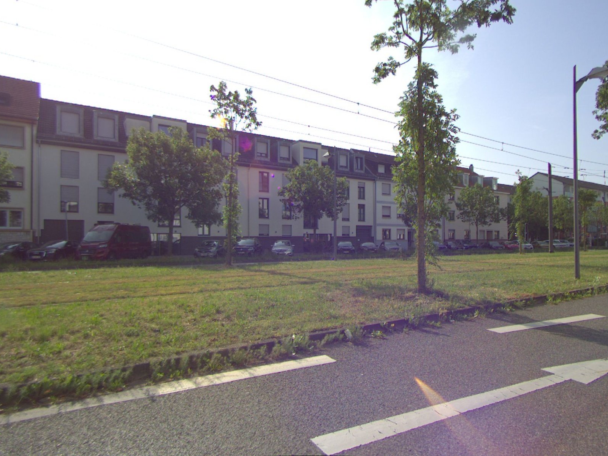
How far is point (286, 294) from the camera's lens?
7.55 meters

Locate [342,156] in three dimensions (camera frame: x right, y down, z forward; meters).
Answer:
(5.09, -8.93, 48.58)

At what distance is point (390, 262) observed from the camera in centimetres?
1662

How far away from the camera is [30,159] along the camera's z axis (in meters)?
30.5

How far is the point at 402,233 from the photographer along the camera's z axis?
176ft

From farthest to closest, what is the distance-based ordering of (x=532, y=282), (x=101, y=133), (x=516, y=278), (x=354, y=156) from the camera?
(x=354, y=156) → (x=101, y=133) → (x=516, y=278) → (x=532, y=282)

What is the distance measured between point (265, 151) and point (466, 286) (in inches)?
1421

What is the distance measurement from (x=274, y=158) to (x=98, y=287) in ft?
115

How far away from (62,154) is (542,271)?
34.9m

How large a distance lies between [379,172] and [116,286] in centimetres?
4513

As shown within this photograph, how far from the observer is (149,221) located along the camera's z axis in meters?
35.1

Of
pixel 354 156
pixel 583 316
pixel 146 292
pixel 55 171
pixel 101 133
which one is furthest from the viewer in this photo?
pixel 354 156

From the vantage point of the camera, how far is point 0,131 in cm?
2965

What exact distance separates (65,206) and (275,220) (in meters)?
19.8

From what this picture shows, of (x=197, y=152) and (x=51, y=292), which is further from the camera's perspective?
(x=197, y=152)

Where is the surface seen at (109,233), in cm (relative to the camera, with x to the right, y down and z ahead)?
(-1201, 36, 2346)

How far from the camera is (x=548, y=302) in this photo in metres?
7.62

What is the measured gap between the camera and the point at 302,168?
33.2m

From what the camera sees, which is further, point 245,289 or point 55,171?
point 55,171

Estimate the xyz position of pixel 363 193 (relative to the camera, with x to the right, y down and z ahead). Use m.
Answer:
(7.89, -4.35, 49.58)

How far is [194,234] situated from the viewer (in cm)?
3747

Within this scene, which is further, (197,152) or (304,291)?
(197,152)

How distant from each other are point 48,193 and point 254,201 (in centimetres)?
1836
